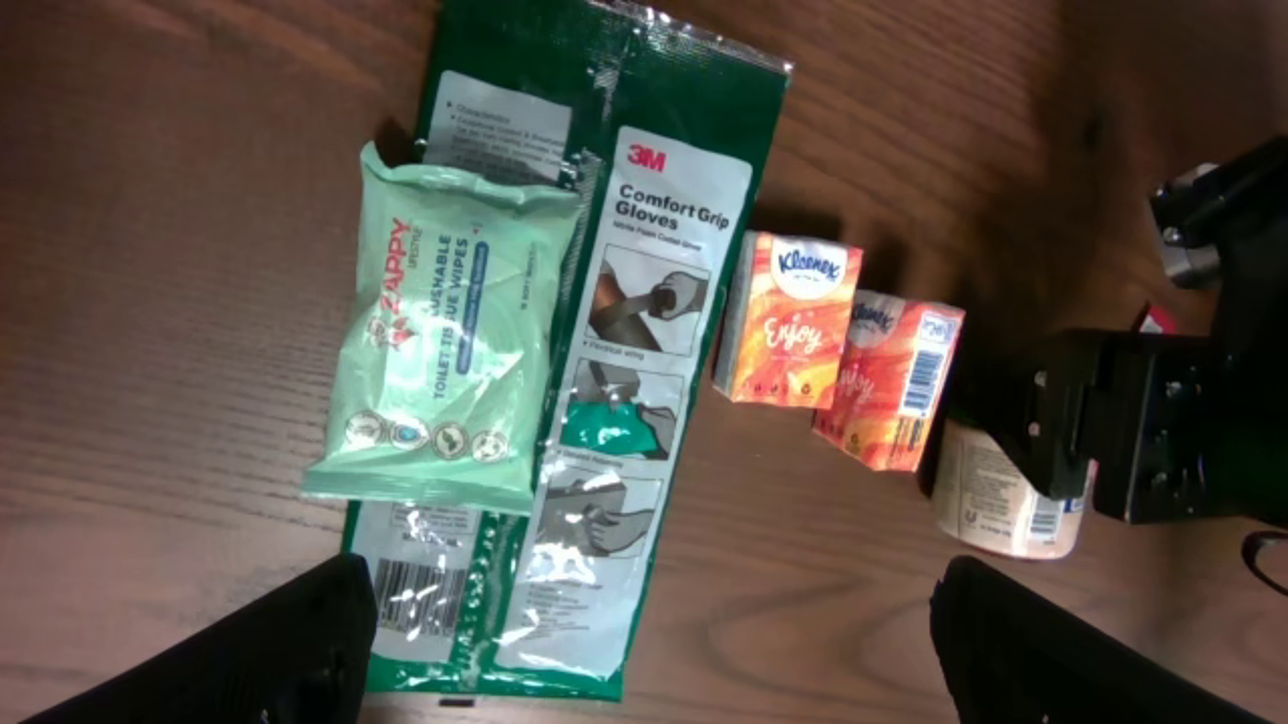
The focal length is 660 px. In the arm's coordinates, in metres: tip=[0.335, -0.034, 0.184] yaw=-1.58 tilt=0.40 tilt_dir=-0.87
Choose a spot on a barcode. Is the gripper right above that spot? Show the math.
Barcode: pixel (417, 590)
Spot straight below the gripper: (517, 370)
Offset right in the image ≈ -0.043 m
Offset up in the image ≈ -0.096 m
Image right, in the arm's axes = (cos(yaw), sin(yaw)) = (cos(-1.58), sin(-1.58)) = (-0.009, -1.000)
Image up, in the arm's axes = (-sin(yaw), cos(yaw)) = (1.000, -0.009)
Move = offset right · image right + offset up · image up = -0.043 · (-0.009, -1.000) + (-0.096) · (1.000, -0.009) = (-0.096, 0.044) m
New position = tip + move = (0.335, -0.034) + (-0.096, 0.044) = (0.239, 0.010) m
Distance to move = √((-0.096)² + 0.044²) = 0.106 m
Lined up (within 0.02 m)? 0.106 ≥ 0.02, so no
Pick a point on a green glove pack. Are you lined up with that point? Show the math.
Green glove pack: pixel (592, 99)
Spot straight below the gripper: (517, 370)
Offset right in the image ≈ 0.034 m
Offset up in the image ≈ 0.102 m
Image right, in the arm's axes = (cos(yaw), sin(yaw)) = (cos(-1.58), sin(-1.58)) = (-0.009, -1.000)
Image up, in the arm's axes = (-sin(yaw), cos(yaw)) = (1.000, -0.009)
Move = offset right · image right + offset up · image up = 0.034 · (-0.009, -1.000) + 0.102 · (1.000, -0.009) = (0.102, -0.035) m
New position = tip + move = (0.335, -0.034) + (0.102, -0.035) = (0.437, -0.069) m
Distance to move = √(0.102² + (-0.035)²) = 0.108 m
Lined up (within 0.02 m)? 0.108 ≥ 0.02, so no
